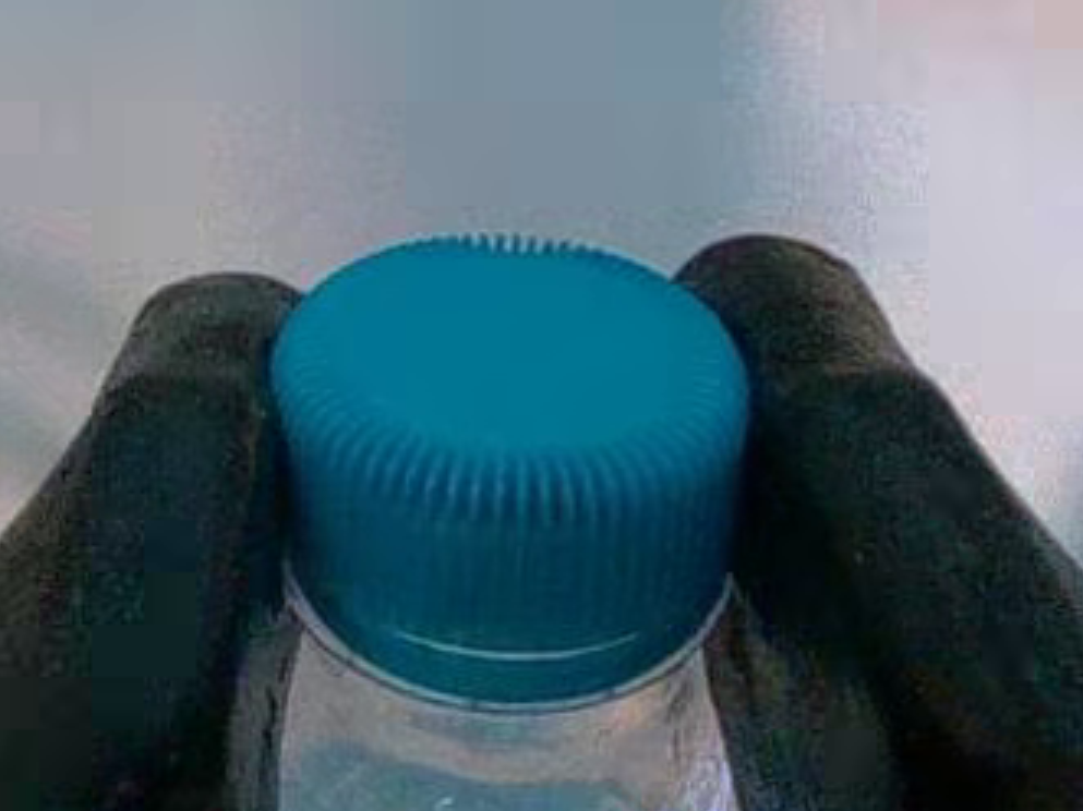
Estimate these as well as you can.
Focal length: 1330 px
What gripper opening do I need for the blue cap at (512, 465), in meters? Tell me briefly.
The blue cap at (512, 465) is roughly 0.025 m across.
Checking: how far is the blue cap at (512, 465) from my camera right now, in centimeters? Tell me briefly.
From where the picture was taken, the blue cap at (512, 465) is about 7.0 cm away.
